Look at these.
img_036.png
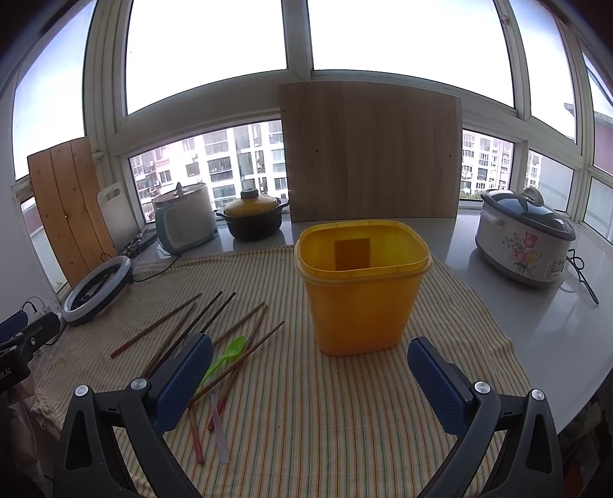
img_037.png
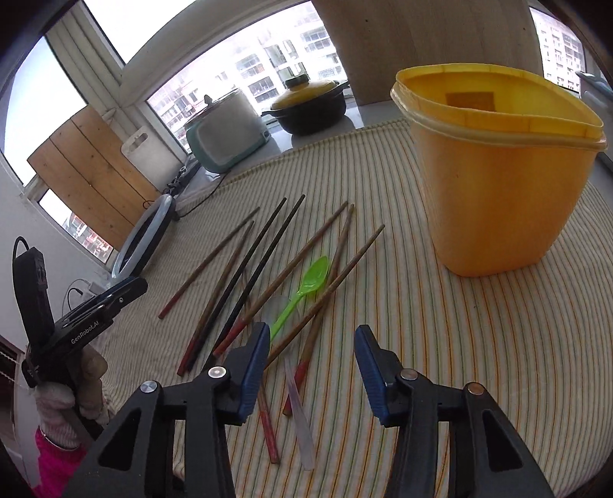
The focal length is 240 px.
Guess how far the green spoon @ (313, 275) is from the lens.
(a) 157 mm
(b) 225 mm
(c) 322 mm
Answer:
b
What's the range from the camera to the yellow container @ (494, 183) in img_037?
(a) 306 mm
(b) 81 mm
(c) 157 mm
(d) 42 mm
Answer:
b
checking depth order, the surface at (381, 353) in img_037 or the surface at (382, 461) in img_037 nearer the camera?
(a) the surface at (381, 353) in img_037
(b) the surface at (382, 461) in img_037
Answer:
a
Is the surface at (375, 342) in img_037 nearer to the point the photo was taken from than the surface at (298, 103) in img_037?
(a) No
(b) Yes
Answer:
b
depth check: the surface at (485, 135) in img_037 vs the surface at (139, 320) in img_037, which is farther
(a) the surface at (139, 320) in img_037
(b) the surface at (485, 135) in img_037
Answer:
a
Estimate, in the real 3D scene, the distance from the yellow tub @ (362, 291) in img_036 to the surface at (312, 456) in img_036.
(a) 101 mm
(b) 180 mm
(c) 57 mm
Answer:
b
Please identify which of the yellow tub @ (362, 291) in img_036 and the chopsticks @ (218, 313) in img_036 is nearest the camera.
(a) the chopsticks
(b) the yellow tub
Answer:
b
